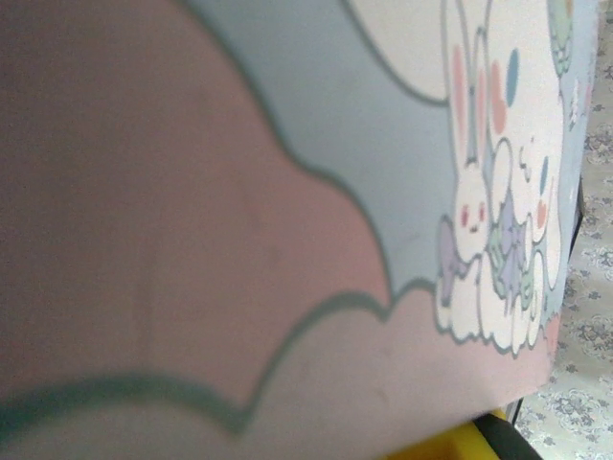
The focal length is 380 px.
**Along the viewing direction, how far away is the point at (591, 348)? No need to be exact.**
55 cm

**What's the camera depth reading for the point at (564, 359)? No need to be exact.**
56 cm

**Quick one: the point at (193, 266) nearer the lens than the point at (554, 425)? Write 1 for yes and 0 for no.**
1

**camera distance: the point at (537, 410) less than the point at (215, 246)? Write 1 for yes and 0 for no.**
0

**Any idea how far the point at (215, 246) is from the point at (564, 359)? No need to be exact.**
68 cm

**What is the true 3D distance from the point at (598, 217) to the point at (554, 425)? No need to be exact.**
32 cm

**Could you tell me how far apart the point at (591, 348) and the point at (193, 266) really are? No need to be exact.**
68 cm

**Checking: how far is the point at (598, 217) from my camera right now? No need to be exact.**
57 cm

